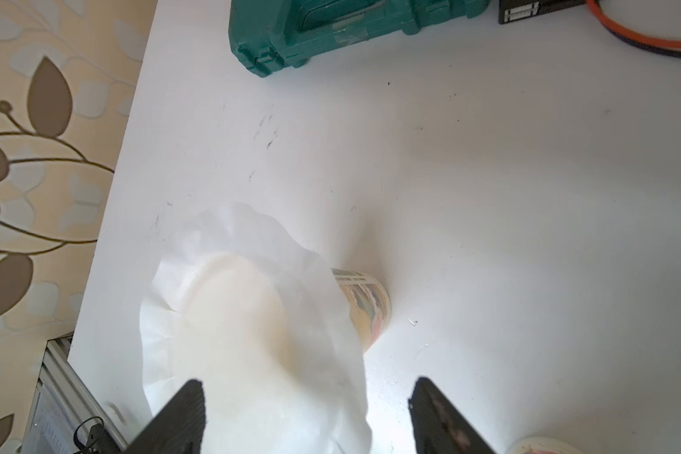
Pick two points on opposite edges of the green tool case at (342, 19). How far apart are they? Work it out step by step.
Actual span ≈ 21.4 cm
Edge pixels: (229, 19), (448, 19)
Span in pixels = 448 - 229 = 219 px
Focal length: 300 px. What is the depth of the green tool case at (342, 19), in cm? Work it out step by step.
Distance from the camera = focal length · actual span / span in pixels = 300 · 21.4 / 219 = 29.3 cm
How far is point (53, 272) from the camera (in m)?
0.558
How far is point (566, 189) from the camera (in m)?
0.210
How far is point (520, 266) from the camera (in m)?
0.219
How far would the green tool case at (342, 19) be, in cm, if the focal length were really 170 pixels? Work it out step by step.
Distance from the camera = focal length · actual span / span in pixels = 170 · 21.4 / 219 = 16.6 cm
